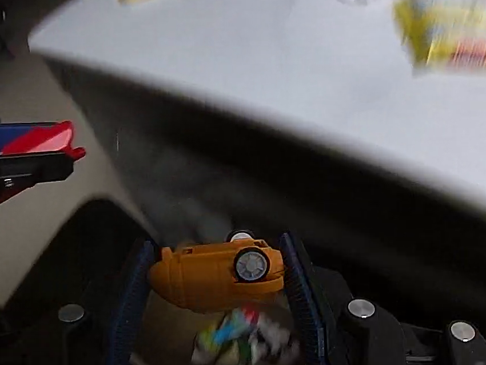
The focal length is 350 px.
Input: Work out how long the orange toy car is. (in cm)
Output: 4.3
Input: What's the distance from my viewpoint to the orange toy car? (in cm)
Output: 10.6
